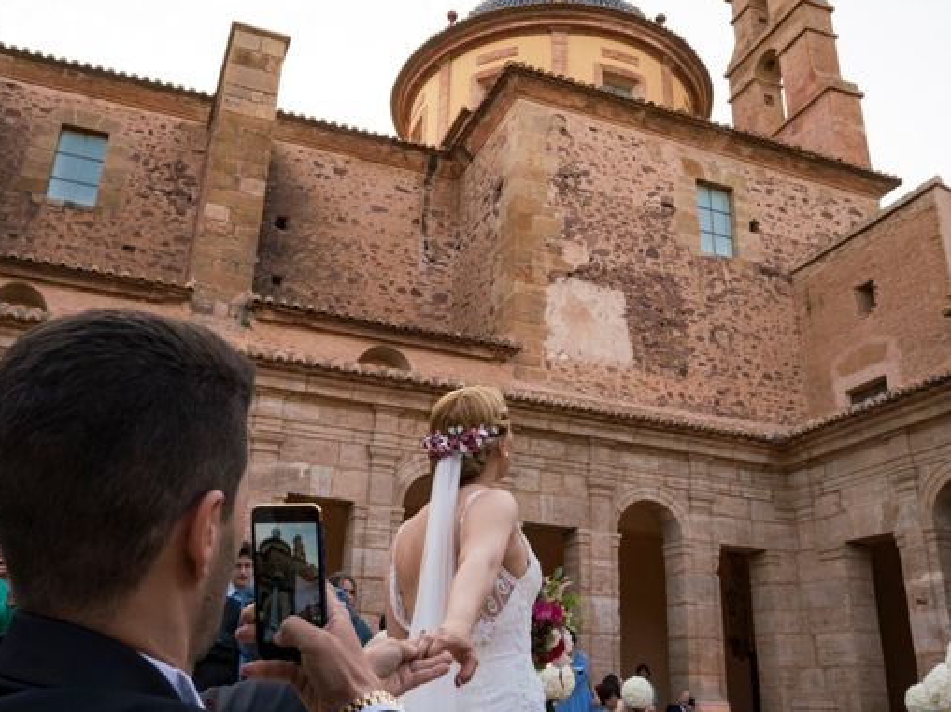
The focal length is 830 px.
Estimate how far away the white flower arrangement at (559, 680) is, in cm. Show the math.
Edges: (552, 664), (552, 701)
Physical size ≈ 23.8 cm
Apparent size = 701 − 664 = 37 px
Depth = focal length × physical size ÷ apparent size = 830 × 23.8 ÷ 37 = 533.9 cm
